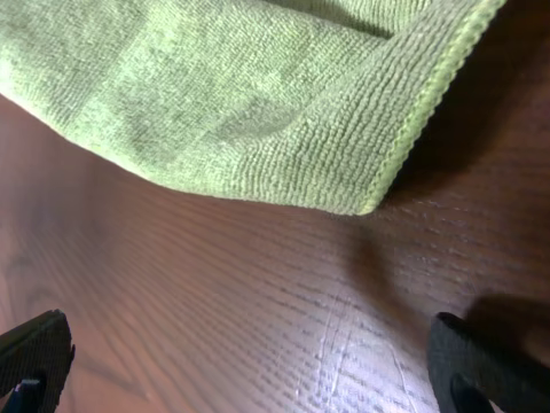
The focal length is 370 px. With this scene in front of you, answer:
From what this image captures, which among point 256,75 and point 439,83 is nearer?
point 439,83

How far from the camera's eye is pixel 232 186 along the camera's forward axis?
120mm

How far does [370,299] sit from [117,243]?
0.172 metres

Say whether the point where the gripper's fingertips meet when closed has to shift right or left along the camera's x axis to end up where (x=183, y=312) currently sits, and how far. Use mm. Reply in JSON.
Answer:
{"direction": "left", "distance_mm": 36}

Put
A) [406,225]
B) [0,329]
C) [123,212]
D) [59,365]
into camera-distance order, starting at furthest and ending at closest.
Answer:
[0,329]
[123,212]
[406,225]
[59,365]

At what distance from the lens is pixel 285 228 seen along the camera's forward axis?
0.144 metres

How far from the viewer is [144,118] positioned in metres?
0.147

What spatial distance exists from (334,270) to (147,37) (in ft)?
0.386

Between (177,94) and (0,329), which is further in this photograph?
(0,329)

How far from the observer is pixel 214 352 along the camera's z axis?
0.528 feet

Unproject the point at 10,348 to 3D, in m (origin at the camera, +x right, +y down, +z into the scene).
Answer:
(-0.052, 0.028, 0.068)

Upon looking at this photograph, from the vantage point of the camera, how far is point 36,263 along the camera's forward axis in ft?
1.080

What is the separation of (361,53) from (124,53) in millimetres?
96

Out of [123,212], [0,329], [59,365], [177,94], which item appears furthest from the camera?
[0,329]

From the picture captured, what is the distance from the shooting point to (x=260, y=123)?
129 millimetres

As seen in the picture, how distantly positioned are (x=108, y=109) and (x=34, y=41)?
1.67 inches

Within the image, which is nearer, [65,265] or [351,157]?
[351,157]

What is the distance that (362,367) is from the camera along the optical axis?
118 mm

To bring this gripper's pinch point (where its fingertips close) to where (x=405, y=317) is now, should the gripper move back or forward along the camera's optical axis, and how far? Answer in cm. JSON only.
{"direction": "forward", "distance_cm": 1.7}

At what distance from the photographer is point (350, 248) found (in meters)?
0.126

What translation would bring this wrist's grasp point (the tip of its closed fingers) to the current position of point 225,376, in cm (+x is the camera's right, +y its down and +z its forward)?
(-1.3, 3.7, 6.1)

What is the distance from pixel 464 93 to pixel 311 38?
5.1 cm

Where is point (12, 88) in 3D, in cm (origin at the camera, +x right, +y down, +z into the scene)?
(-11.4, -5.1, 15.1)

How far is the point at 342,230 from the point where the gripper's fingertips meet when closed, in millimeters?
53

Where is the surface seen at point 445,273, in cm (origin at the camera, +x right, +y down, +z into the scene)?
(4.7, 1.9, 10.6)

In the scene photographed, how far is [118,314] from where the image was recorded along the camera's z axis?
0.218 m
